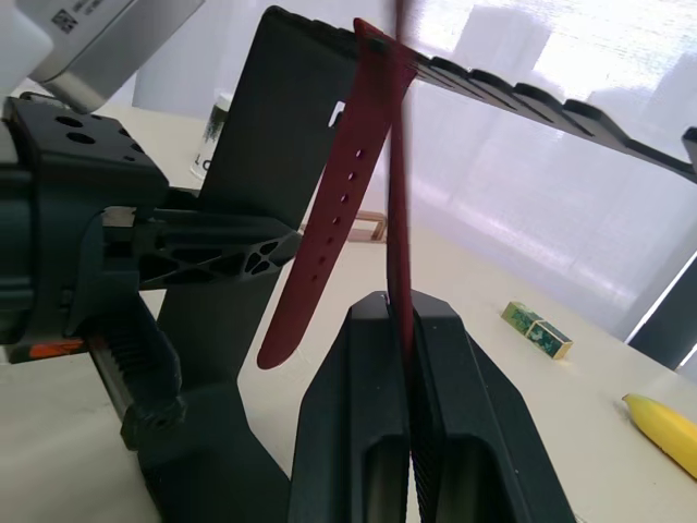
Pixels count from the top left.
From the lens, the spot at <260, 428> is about 211 millimetres away.
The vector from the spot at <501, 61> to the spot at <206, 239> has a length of 753 millimetres.
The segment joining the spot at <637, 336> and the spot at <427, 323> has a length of 754 millimetres.
